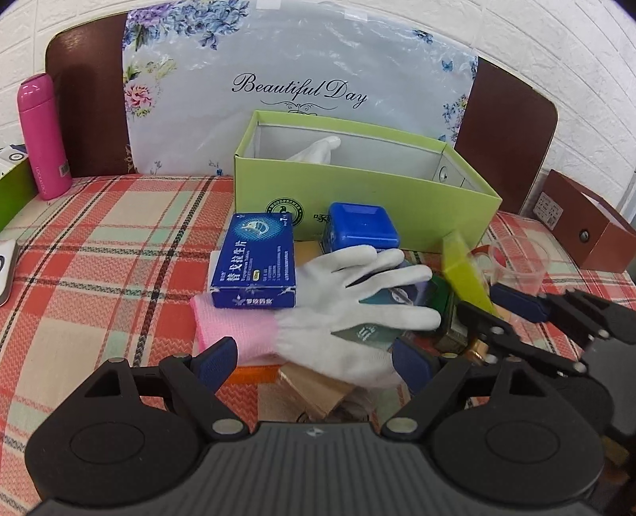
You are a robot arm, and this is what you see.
Q1. camera to the open green box seen at (357, 190) distance pls
Use inches. A rough figure will do. Answer in a sentence.
A1. From the viewpoint of this photo, the open green box seen at (357, 190) is 10 inches away.

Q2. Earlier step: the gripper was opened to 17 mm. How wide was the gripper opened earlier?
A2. It was opened to 17 mm.

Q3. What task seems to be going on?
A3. The robot seems to be sorting a pile of small items on a table, perhaps packing them into the open box.

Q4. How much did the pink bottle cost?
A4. The photo doesn't show its price, so I can't tell.

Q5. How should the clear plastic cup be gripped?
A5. Gently, without squeezing it hard.

Q6. Let me know the depth of the surface at (477, 73). Use inches. A rough figure will do. Answer in a sentence.
A6. Relative to the camera, the surface at (477, 73) sits at a depth of 12 inches.

